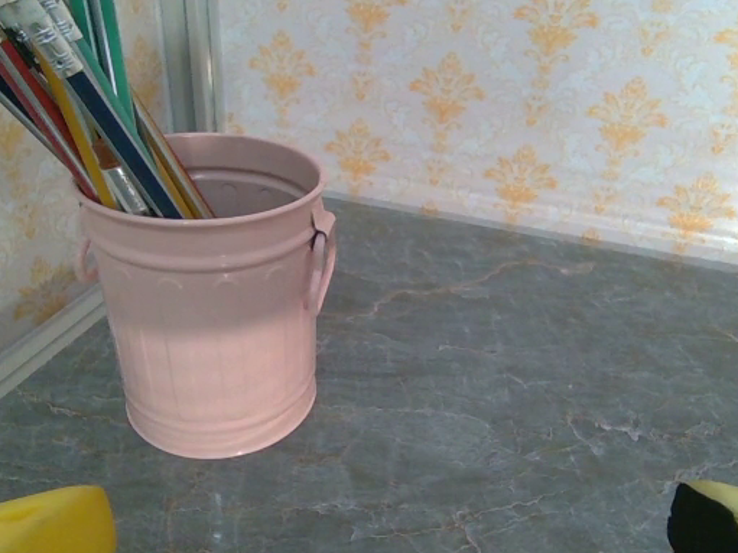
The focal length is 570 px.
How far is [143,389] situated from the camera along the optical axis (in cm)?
23.9

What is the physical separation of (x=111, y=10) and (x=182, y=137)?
3.29 inches

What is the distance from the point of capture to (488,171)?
48.2 cm

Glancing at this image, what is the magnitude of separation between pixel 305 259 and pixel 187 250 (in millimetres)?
49

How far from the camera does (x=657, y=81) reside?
42.0 cm

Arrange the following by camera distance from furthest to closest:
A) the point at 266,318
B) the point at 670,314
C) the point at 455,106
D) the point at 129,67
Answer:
the point at 455,106
the point at 129,67
the point at 670,314
the point at 266,318

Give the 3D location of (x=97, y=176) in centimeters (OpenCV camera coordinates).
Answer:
(-9.4, -3.4, 19.9)

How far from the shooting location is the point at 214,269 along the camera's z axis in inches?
8.12

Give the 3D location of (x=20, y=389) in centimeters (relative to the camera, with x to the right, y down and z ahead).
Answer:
(-17.1, 5.6, 27.8)

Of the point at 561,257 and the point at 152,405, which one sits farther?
the point at 561,257

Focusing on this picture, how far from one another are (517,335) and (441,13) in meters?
0.256

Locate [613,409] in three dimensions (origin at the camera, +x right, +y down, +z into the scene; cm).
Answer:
(13.0, 7.1, 29.5)

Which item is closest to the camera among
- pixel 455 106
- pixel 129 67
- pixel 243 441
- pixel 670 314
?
pixel 243 441

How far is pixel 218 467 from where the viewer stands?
9.66 inches

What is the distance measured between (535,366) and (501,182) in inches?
8.16

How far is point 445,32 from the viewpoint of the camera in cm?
44.5

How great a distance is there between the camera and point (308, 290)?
0.242 meters

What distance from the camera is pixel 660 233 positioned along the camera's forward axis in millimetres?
465

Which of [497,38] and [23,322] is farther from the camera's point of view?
[497,38]

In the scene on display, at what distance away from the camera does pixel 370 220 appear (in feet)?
1.575

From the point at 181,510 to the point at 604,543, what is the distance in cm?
17.2

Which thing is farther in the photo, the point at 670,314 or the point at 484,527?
the point at 670,314

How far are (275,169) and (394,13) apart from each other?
0.243 m
